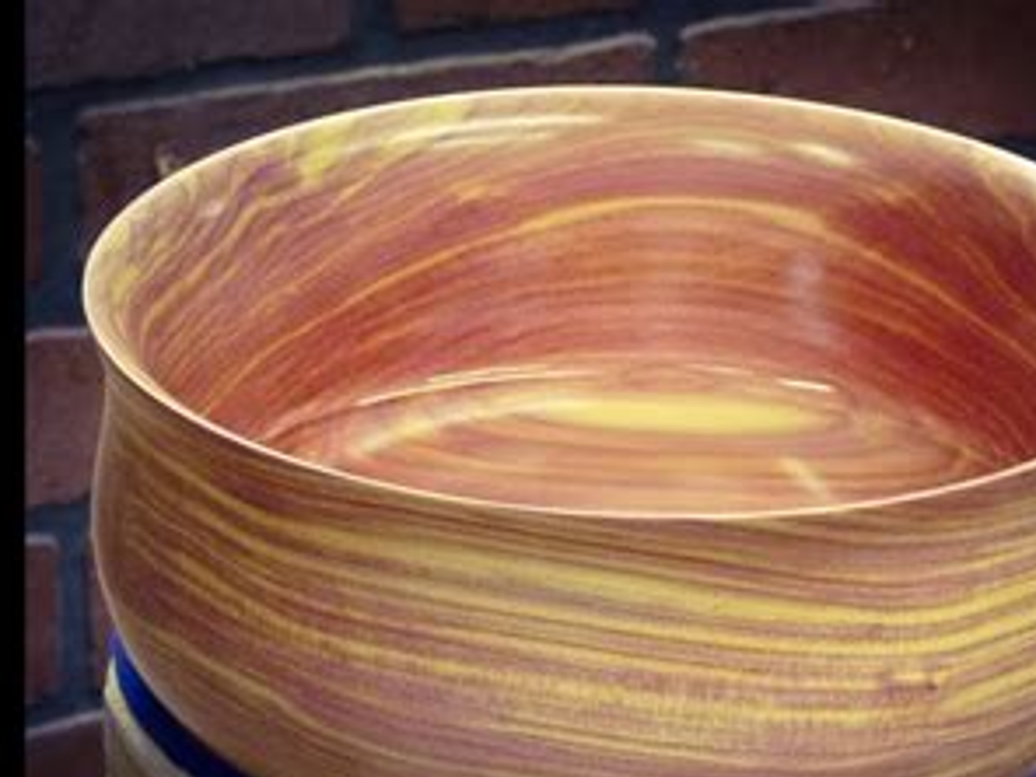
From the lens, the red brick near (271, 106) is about 1.41 meters away.
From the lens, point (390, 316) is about 1.26 meters away.
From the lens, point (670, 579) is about 1.00 meters away.
